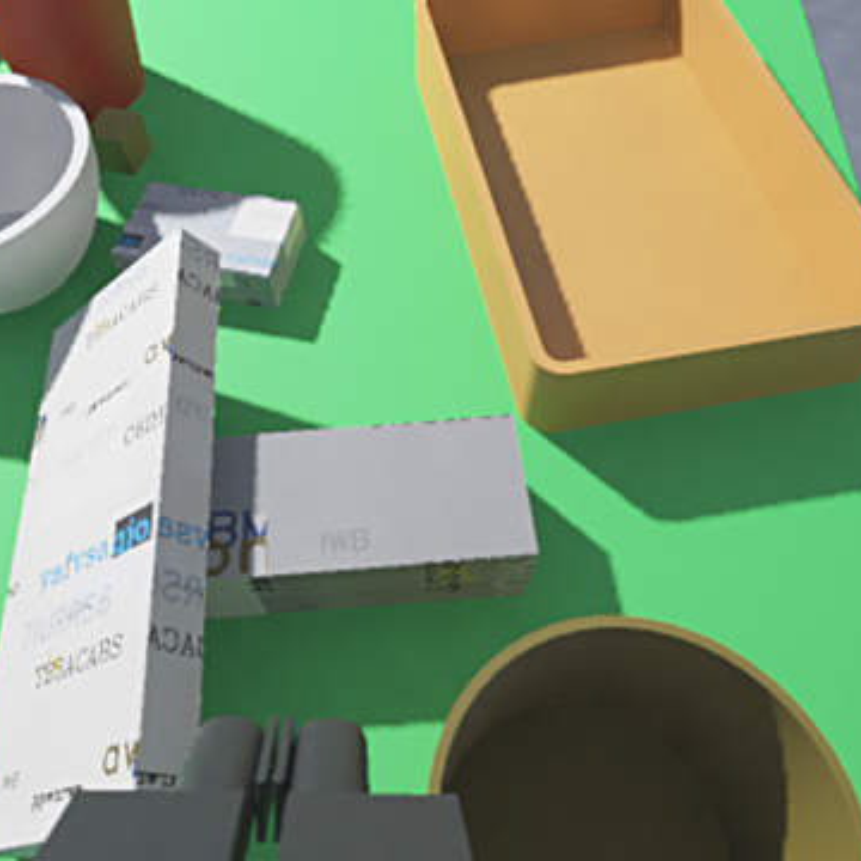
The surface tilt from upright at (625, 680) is 0°.
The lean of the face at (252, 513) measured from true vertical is 90°.
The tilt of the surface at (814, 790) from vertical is 0°.
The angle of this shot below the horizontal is 59°.
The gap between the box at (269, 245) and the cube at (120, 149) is 3.1 centimetres.
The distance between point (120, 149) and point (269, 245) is 9.7 centimetres.
